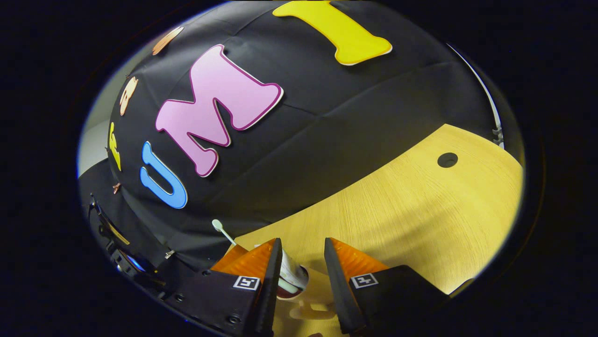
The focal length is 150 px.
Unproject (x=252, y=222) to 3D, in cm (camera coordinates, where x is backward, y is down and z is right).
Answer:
(-56.8, 23.4, -19.8)

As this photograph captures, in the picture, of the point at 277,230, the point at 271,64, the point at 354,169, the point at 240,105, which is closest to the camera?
the point at 271,64

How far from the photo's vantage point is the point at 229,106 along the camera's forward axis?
0.300 metres

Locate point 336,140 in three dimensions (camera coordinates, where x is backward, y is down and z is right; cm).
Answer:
(-34.2, -8.7, 8.7)

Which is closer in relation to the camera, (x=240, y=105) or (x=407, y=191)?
(x=407, y=191)

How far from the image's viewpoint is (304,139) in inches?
13.57

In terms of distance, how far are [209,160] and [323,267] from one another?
1.417 ft

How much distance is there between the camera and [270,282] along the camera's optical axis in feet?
0.226

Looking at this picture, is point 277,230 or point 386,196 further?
point 277,230

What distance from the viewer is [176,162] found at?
38.9cm

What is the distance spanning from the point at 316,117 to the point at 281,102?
8.9cm

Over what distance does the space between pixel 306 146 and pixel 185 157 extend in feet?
1.268

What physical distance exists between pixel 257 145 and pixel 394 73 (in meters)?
0.405

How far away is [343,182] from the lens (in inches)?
16.44

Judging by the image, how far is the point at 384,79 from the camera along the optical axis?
242mm

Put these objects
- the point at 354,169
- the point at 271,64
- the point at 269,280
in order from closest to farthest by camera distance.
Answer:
1. the point at 269,280
2. the point at 271,64
3. the point at 354,169

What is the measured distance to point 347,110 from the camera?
0.978ft

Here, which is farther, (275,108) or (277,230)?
(277,230)

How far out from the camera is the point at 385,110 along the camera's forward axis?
0.286 meters

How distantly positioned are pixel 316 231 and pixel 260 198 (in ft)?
0.711

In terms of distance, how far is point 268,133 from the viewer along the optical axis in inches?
13.35

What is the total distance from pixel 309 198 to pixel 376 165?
0.235 m

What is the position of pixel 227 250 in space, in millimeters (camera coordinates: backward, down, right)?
(-660, 494, -406)
